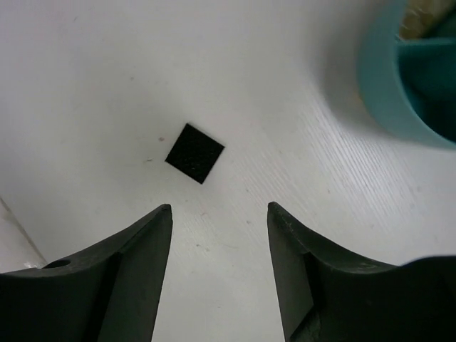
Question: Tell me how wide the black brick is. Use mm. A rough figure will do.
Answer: 47

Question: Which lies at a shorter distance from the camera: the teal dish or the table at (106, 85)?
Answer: teal dish

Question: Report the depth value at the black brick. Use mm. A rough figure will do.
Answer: 299

